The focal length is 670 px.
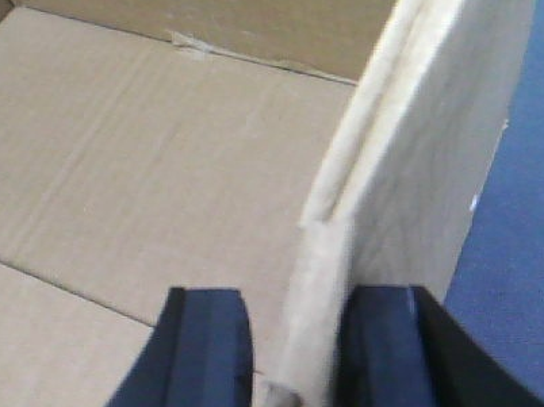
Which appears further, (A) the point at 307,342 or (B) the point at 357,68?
(B) the point at 357,68

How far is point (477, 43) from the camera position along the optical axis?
0.444 feet

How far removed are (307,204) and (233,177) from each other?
235mm

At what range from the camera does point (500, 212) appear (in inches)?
19.51

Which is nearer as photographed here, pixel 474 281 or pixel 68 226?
pixel 68 226

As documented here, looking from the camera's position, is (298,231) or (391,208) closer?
(391,208)

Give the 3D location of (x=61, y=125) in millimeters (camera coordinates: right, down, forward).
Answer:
(-115, -43, 369)

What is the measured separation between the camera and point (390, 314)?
9.9cm

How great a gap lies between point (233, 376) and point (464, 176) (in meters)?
0.172

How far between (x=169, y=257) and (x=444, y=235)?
0.425 feet

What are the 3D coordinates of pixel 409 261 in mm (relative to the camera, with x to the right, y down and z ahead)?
(31, 13, 153)

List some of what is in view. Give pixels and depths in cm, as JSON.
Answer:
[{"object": "carton", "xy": [129, 158], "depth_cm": 34.9}]

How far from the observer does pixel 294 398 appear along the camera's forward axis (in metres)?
0.093

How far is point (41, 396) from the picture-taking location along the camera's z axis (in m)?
0.293

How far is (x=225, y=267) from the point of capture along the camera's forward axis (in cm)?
31.0

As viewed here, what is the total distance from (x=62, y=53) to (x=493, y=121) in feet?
0.830

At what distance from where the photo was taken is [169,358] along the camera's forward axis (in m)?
0.091

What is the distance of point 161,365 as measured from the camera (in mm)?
90
